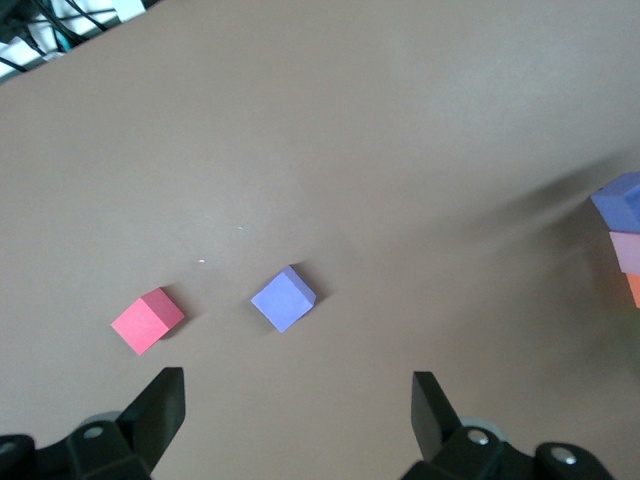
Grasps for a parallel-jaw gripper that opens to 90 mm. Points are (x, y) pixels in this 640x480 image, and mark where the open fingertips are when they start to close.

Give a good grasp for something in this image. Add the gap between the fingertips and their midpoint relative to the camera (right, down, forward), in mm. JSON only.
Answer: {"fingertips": [[132, 299], [169, 339]], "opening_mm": 79, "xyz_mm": [-250, 110, 561]}

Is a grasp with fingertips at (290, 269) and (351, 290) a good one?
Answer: No

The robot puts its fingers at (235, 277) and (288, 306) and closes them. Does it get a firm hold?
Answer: No

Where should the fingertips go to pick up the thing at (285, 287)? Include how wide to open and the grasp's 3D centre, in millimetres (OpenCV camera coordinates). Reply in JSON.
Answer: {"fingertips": [[256, 285], [310, 312]], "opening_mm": 85, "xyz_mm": [-55, 77, 548]}

